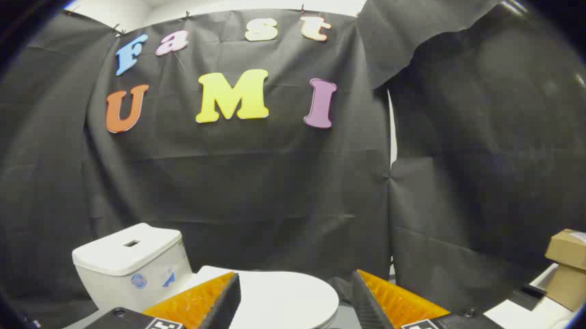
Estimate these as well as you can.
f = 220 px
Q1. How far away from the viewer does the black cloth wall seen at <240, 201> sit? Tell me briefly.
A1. 1113 mm or so.

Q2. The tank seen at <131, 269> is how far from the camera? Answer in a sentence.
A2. Its depth is about 340 mm.

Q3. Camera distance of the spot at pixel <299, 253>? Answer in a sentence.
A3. The depth is 1166 mm.

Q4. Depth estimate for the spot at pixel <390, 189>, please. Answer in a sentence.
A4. The spot at pixel <390, 189> sits about 1067 mm away.

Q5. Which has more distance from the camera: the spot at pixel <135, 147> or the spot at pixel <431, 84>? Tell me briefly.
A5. The spot at pixel <135, 147>, I'd say.

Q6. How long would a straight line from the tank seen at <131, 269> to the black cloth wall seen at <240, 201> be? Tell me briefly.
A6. approx 781 mm

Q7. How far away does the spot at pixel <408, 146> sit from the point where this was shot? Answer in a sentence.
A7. It's roughly 940 mm from the lens.

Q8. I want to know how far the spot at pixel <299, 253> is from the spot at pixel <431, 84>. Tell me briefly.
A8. Roughly 1187 mm.

